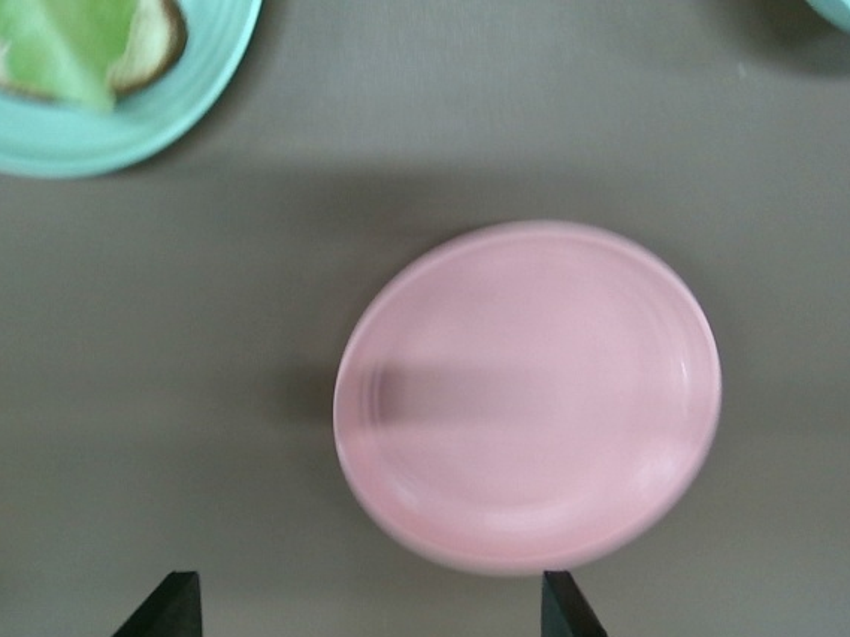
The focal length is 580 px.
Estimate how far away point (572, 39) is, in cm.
25.0
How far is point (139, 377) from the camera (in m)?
0.310
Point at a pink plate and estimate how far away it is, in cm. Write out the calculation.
Position in the image: (528, 392)
Edges: (333, 397), (720, 397)
Apparent span = 720 - 333 = 387 px
Real span ≈ 19.8 cm
Depth = focal length · real span / apparent span = 580 · 19.8 / 387 = 29.7 cm
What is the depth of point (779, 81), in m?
0.258
